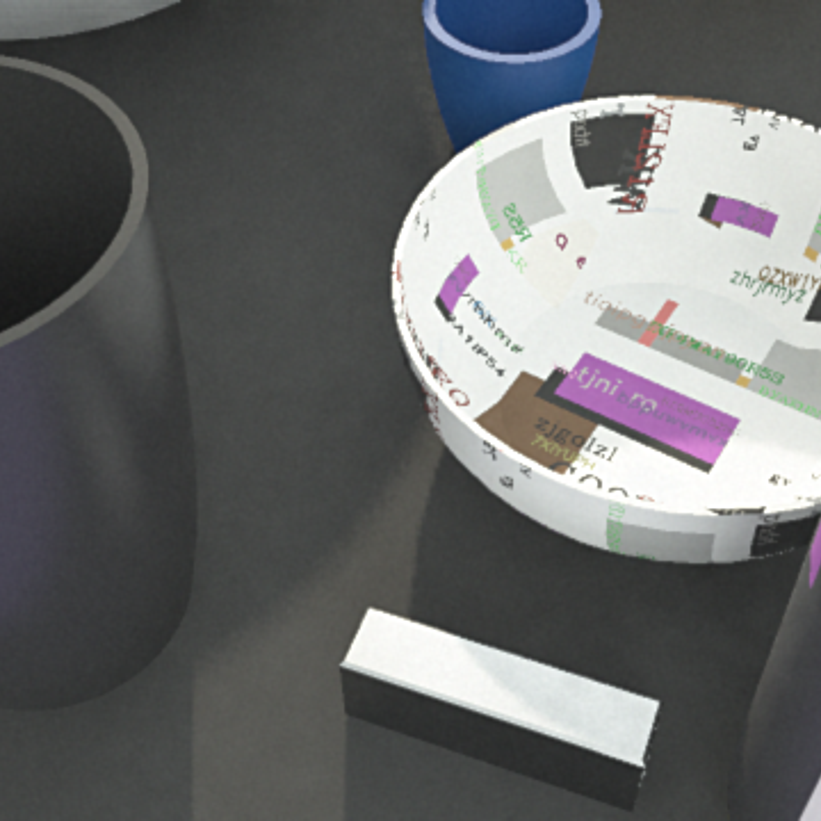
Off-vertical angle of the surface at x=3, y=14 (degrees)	37
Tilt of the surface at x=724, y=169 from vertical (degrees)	20
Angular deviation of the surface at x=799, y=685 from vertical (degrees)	0
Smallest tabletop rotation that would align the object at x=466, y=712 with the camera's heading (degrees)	68
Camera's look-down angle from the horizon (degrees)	50
